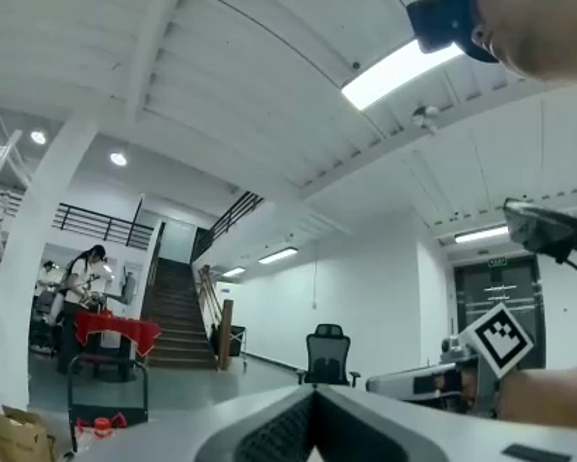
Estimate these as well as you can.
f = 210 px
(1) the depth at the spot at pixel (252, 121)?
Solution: 2.09 m.
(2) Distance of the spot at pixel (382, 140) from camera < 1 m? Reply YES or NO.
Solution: NO.
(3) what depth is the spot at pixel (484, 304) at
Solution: 3.17 m.
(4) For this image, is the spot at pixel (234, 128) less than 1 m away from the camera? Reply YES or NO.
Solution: NO.
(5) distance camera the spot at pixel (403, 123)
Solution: 1.74 m.
